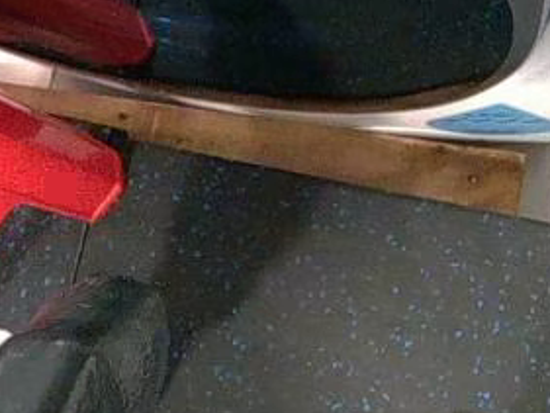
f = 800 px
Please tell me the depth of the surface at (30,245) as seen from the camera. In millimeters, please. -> The camera is 696 mm from the surface at (30,245).
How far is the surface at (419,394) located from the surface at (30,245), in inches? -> My estimate is 14.0 in.
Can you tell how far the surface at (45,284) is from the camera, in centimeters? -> Maybe 69.1 cm.
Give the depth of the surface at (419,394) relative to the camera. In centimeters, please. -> 60.9 cm or so.
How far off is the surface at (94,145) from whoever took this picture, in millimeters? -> Depth: 666 mm.
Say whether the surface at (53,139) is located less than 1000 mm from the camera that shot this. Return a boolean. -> True
